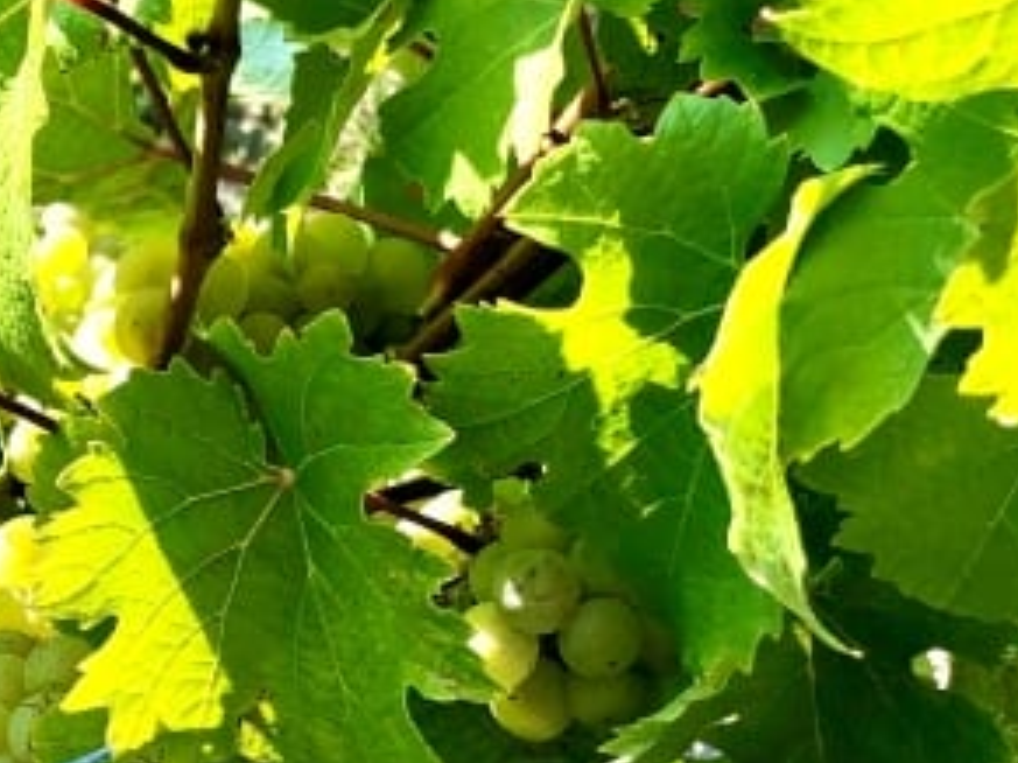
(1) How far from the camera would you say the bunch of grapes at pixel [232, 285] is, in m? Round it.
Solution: 1.20 m.
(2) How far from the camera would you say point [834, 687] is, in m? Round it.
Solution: 1.19 m.
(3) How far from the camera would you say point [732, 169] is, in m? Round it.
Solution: 1.06 m.
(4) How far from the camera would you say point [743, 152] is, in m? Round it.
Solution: 1.06 m.
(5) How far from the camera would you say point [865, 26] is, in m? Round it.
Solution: 0.88 m.
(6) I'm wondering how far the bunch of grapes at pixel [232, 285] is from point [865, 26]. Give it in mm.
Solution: 346 mm.
